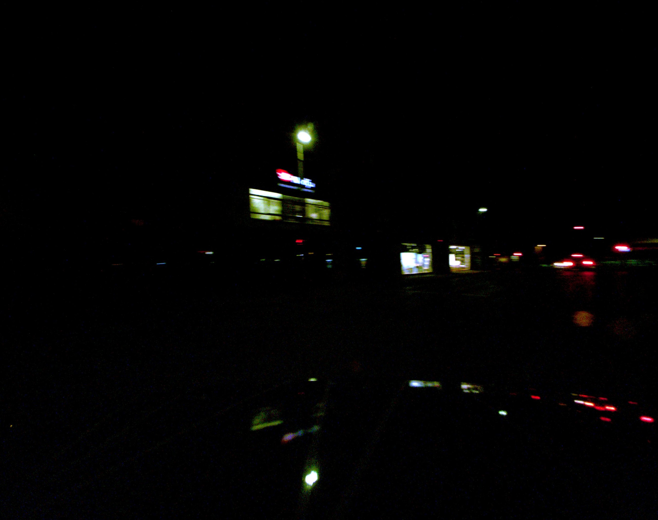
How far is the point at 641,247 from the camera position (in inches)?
1571

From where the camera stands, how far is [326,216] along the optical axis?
1736cm

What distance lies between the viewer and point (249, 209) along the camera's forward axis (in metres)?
13.8

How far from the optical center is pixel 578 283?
13935 mm

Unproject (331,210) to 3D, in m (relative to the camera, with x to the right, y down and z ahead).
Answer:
(0.10, -3.99, 17.74)

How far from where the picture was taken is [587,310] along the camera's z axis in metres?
7.05

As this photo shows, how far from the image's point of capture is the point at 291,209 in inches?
618

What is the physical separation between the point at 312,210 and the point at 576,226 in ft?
140

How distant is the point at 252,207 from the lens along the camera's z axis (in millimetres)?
13994

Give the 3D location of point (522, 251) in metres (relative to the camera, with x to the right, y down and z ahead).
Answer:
(45.27, -2.55, 54.33)

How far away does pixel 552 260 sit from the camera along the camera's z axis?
72437mm

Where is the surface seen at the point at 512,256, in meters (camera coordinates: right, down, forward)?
(44.53, -1.48, 56.30)

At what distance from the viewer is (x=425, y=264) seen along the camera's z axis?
2807cm

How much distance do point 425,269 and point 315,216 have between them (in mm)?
16714
